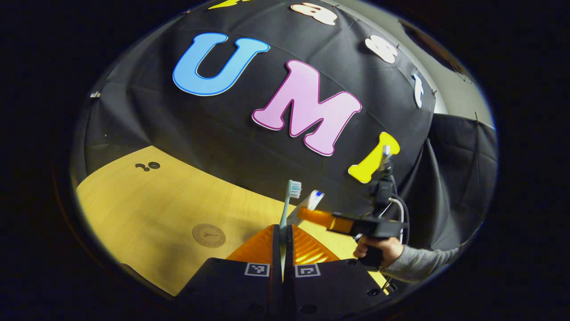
What's the 3D distance the round brown coaster at (209, 235) to the point at (216, 242) in meters?
=> roughly 0.031 m
What's the 3D distance the point at (388, 89) to the point at (342, 111) in meters?
=> roughly 0.332 m
What's the 3D distance the point at (272, 70) to the point at (316, 80) in meters?
=> roughly 0.165 m
What's the 3D distance the point at (266, 233) to the point at (197, 240) in meters?
=> roughly 0.293 m
